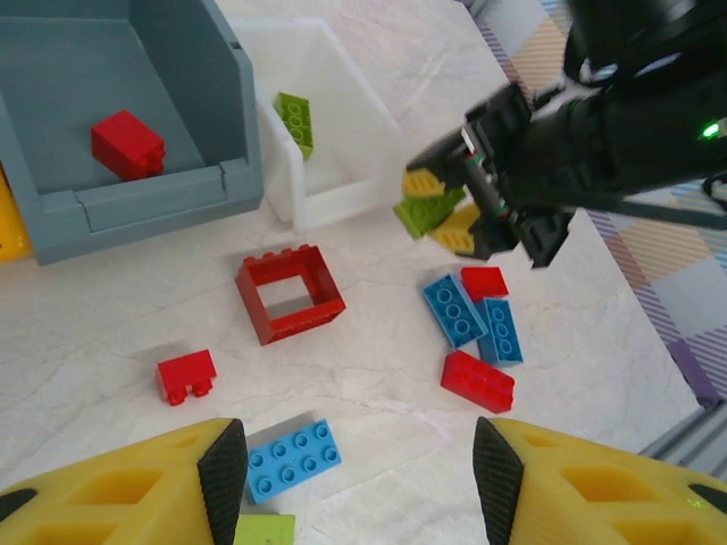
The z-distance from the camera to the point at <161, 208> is 30 centimeters.
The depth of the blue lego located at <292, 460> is 29 centimeters.
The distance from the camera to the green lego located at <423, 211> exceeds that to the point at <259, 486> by 6 centimeters.
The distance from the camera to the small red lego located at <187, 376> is 27 centimeters.
